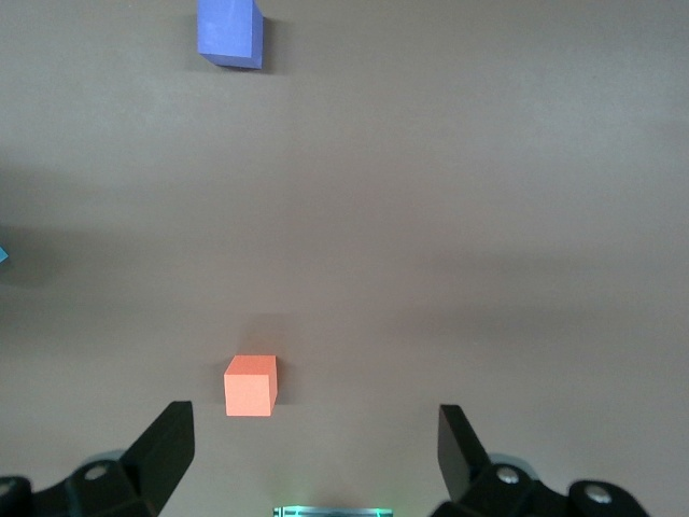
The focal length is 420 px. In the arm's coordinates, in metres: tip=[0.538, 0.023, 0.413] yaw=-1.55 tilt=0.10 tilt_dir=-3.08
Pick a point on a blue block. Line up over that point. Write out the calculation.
Blue block: pixel (230, 24)
Going straight down, the gripper lands at: (334, 238)
Gap right in the picture ~ -0.109 m
Gap up in the picture ~ 0.250 m
Picture right, in the arm's axes = (cos(yaw), sin(yaw)) = (cos(-1.55), sin(-1.55)) = (0.021, -1.000)
Picture up, in the arm's axes = (-sin(yaw), cos(yaw)) = (1.000, 0.021)
Move = gap right * picture right + gap up * picture up = -0.109 * (0.021, -1.000) + 0.250 * (1.000, 0.021) = (0.248, 0.114) m
Goal = tip + move = (0.538, 0.023) + (0.248, 0.114) = (0.786, 0.137) m
Length of the move = sqrt(0.248**2 + 0.114**2) = 0.273 m
Lined up already (within 0.02 m)? 0.273 >= 0.02, so no
